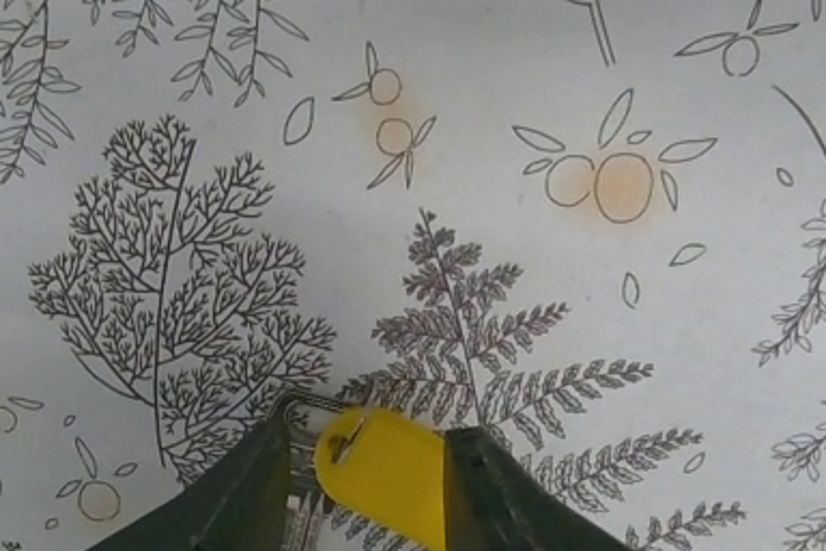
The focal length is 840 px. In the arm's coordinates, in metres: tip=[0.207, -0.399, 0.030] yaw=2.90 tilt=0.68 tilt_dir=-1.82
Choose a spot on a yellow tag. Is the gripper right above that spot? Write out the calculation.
Yellow tag: at (388, 478)
Spot straight below the gripper: (361, 419)
Error right in the picture ≈ 0.005 m
Error up in the picture ≈ -0.011 m
Picture right, in the arm's axes = (cos(yaw), sin(yaw)) = (cos(2.90), sin(2.90)) = (-0.971, 0.239)
Picture up, in the arm's axes = (-sin(yaw), cos(yaw)) = (-0.239, -0.971)
Move = error right × picture right + error up × picture up = 0.005 × (-0.971, 0.239) + (-0.011) × (-0.239, -0.971) = (-0.002, 0.012) m
New position = tip + move = (0.207, -0.399) + (-0.002, 0.012) = (0.205, -0.387) m
Length of the move = √((-0.002)² + 0.012²) = 0.012 m
Lined up (within 0.02 m)? 0.012 < 0.02, so yes
